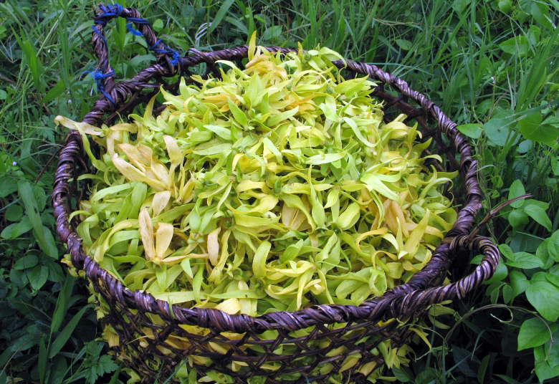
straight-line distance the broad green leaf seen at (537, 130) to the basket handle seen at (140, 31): 20 inches
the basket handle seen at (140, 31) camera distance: 37 inches
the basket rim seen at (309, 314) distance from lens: 27 inches
